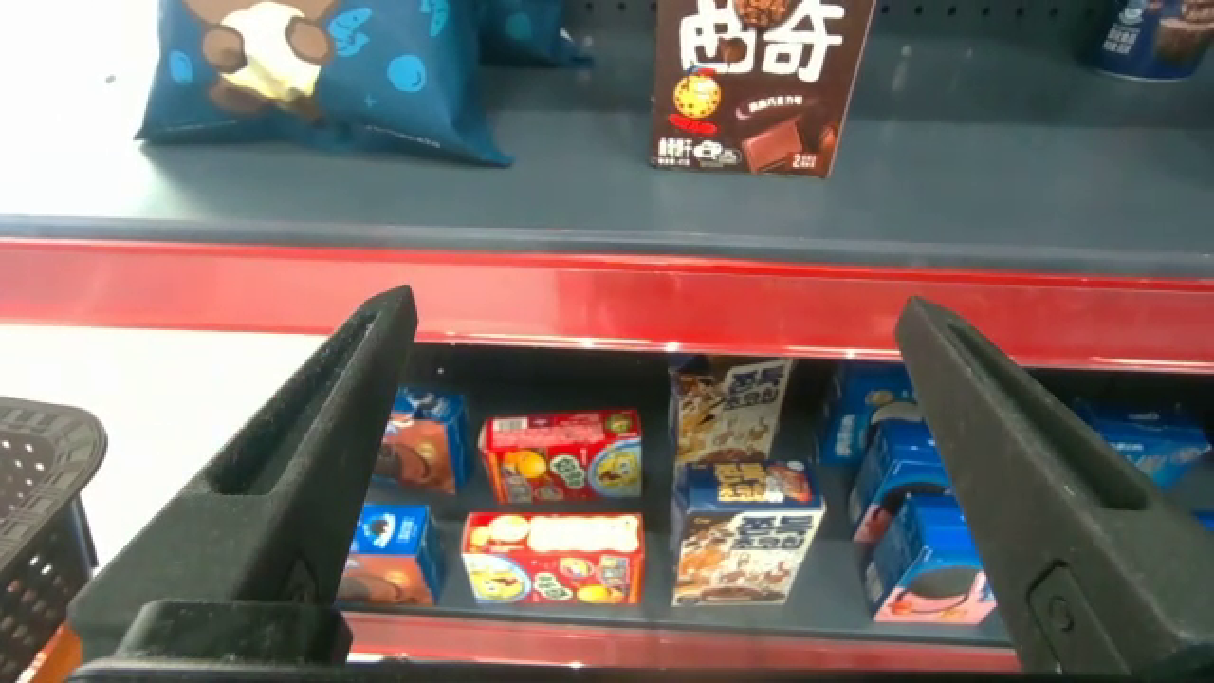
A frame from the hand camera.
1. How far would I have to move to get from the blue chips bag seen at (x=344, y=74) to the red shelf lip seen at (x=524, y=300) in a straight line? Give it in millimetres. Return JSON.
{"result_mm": 135}
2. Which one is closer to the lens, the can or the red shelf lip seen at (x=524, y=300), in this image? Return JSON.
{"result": "red shelf lip"}
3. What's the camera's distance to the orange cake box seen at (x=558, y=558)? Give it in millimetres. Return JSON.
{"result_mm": 526}
